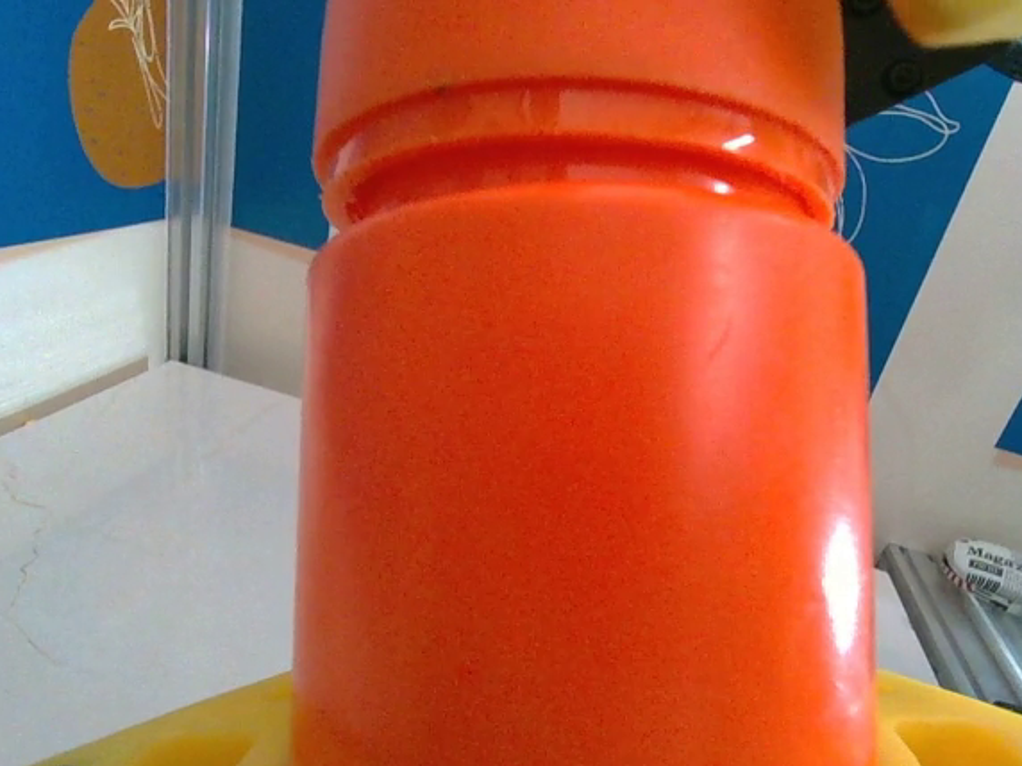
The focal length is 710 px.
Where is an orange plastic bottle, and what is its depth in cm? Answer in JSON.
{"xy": [586, 581], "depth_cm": 4.9}
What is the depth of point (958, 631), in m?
0.581
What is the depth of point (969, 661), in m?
0.546
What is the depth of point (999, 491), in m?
0.654
